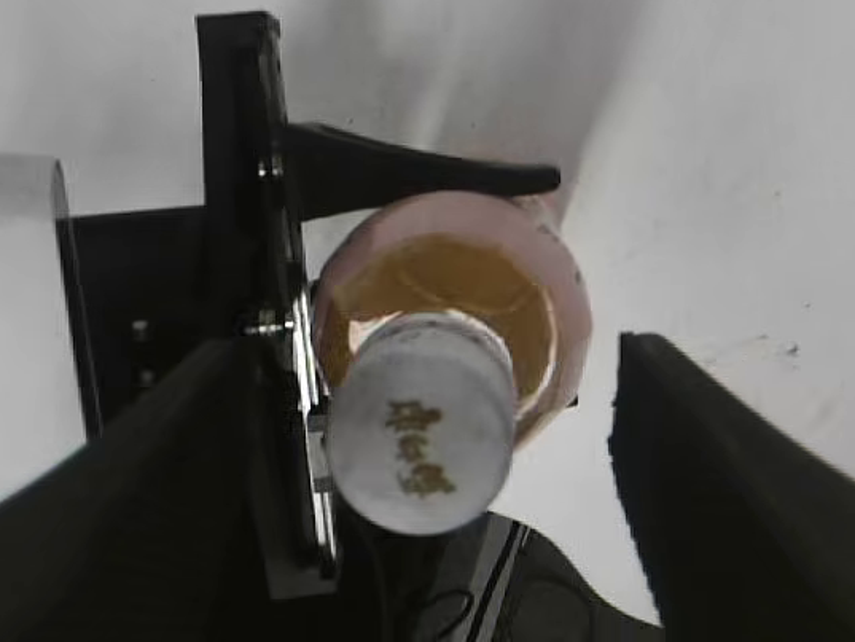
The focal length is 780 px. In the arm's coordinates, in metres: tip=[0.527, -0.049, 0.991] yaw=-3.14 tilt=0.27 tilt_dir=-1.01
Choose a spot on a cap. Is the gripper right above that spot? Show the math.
Cap: at (421, 443)
Going straight down, the gripper lands at: (432, 394)
Error right in the picture: about -0.001 m
Error up in the picture: about -0.004 m
Picture right, in the arm's axes = (cos(yaw), sin(yaw)) = (cos(-3.14), sin(-3.14)) = (-1.000, -0.002)
Picture up, in the arm's axes = (-sin(yaw), cos(yaw)) = (0.002, -1.000)
Move = error right * picture right + error up * picture up = -0.001 * (-1.000, -0.002) + (-0.004) * (0.002, -1.000) = (0.001, 0.004) m
Goal = tip + move = (0.527, -0.049) + (0.001, 0.004) = (0.528, -0.045) m
Length of the move = sqrt(0.001^2 + 0.004^2) = 0.004 m
Lined up (within 0.02 m)? 0.004 < 0.02, so yes
